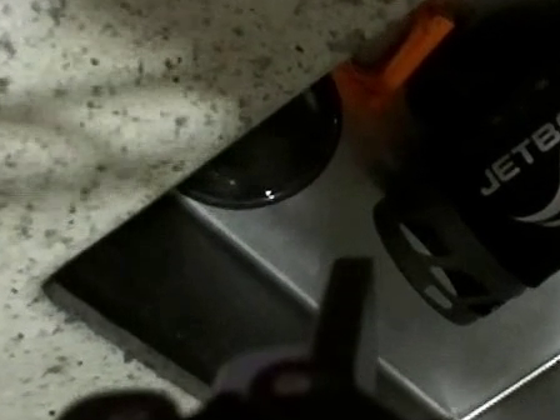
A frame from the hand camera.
**Question:** From the camera, how far is the spot at (131, 163)? A rough figure will do.
**Answer:** 0.36 m or so.

**Question:** What depth would a depth sensor at the camera report for the spot at (440, 26)? A rough figure will do.
**Answer:** Approximately 0.49 m.

**Question:** Which has the larger depth value, the spot at (3, 190) or the spot at (151, 240)?
**Answer:** My answer is the spot at (151, 240).

**Question:** Which one's nearer, the spot at (145, 275) or the spot at (19, 141)?
**Answer:** Should be the spot at (19, 141).

**Question:** How far off is the spot at (391, 236) from whoever took this picture? A rough figure will do.
**Answer:** About 0.52 m.

